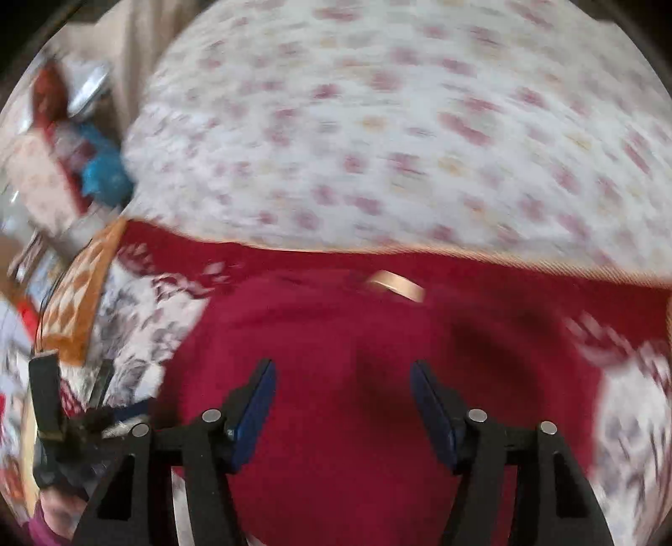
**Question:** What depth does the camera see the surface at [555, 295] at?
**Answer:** Roughly 20.4 cm.

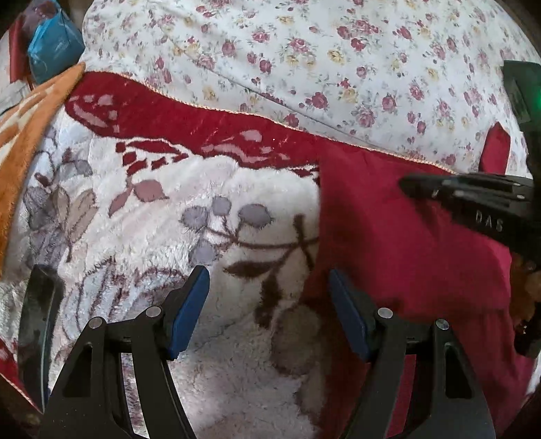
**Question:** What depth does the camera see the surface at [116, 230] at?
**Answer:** Roughly 16.5 cm.

